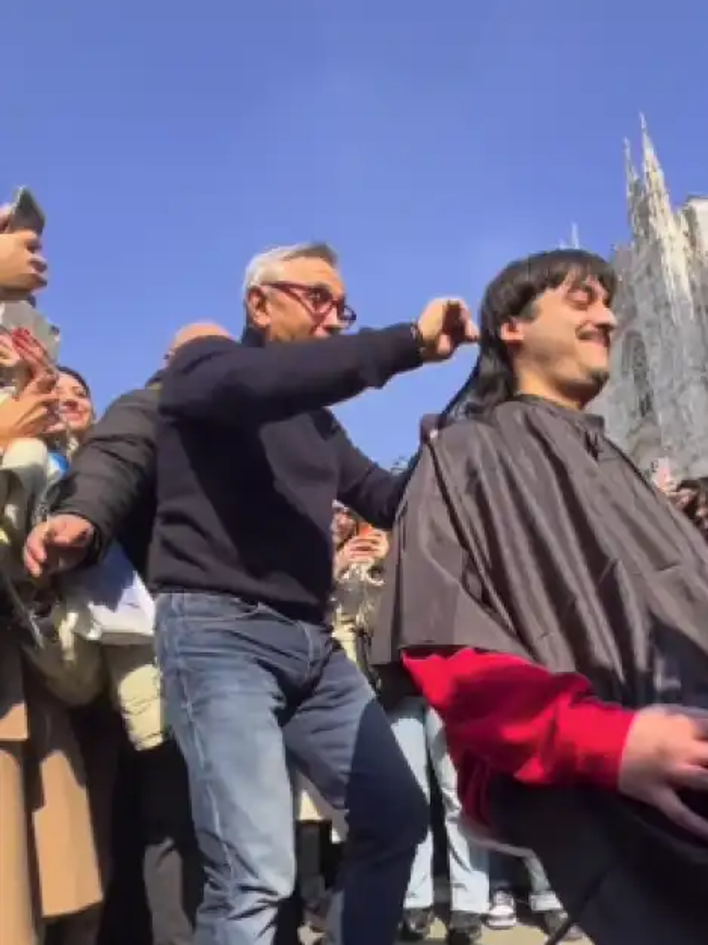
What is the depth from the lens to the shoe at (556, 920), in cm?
361.3
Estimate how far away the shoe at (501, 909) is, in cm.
368.9
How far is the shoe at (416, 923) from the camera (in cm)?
365.3
